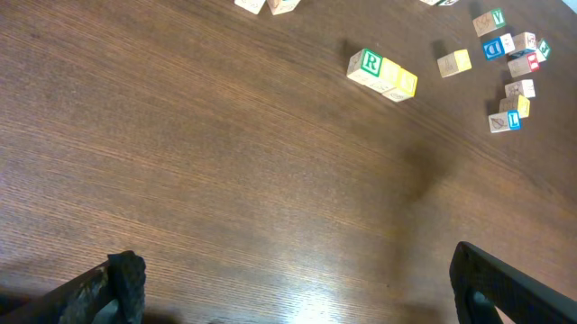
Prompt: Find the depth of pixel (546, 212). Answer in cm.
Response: Approximately 54.6 centimetres

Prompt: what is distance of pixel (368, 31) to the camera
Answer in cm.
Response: Approximately 40.7 centimetres

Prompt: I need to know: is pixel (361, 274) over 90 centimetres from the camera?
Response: No

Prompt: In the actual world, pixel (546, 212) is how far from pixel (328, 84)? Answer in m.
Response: Approximately 0.507 metres

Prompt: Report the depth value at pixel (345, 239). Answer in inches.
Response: Approximately 14.6 inches

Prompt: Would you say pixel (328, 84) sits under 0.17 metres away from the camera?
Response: No

